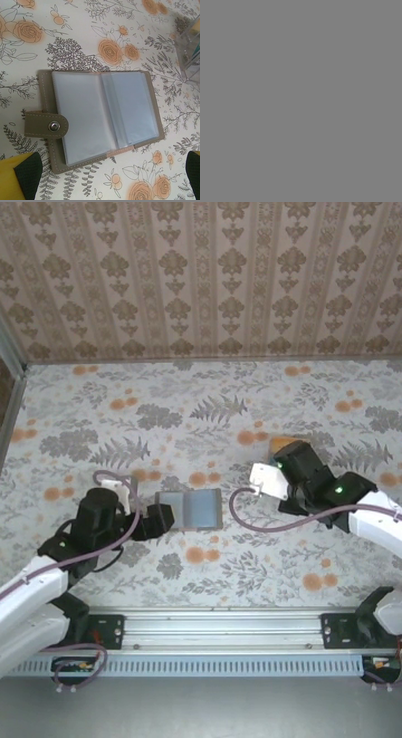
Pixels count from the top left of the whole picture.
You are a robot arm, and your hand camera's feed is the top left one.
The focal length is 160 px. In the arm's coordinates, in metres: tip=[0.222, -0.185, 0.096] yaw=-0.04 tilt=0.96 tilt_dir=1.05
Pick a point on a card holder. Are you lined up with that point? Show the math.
Card holder: pixel (101, 118)
Where the gripper would land, going straight down: (71, 160)
Gap right in the image ≈ 0.033 m
Gap up in the image ≈ 0.045 m
Image right, in the arm's axes = (cos(yaw), sin(yaw)) = (cos(-0.04), sin(-0.04)) = (0.999, -0.040)
Image up, in the arm's axes = (-sin(yaw), cos(yaw)) = (0.040, 0.999)
Move = gap right * image right + gap up * image up = 0.033 * (0.999, -0.040) + 0.045 * (0.040, 0.999) = (0.035, 0.044) m
New position = tip + move = (0.222, -0.185) + (0.035, 0.044) = (0.257, -0.141) m
Distance to move = sqrt(0.035^2 + 0.044^2) = 0.056 m
Lined up (within 0.02 m)? 0.056 >= 0.02, so no
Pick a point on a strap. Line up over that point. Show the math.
Strap: pixel (44, 125)
Where the gripper would land, going straight down: (71, 160)
Gap right in the image ≈ -0.029 m
Gap up in the image ≈ 0.028 m
Image right, in the arm's axes = (cos(yaw), sin(yaw)) = (cos(-0.04), sin(-0.04)) = (0.999, -0.040)
Image up, in the arm's axes = (-sin(yaw), cos(yaw)) = (0.040, 0.999)
Move = gap right * image right + gap up * image up = -0.029 * (0.999, -0.040) + 0.028 * (0.040, 0.999) = (-0.028, 0.029) m
New position = tip + move = (0.222, -0.185) + (-0.028, 0.029) = (0.194, -0.156) m
Distance to move = sqrt((-0.028)^2 + 0.029^2) = 0.040 m
Lined up before moving (within 0.02 m)? 0.040 >= 0.02, so no
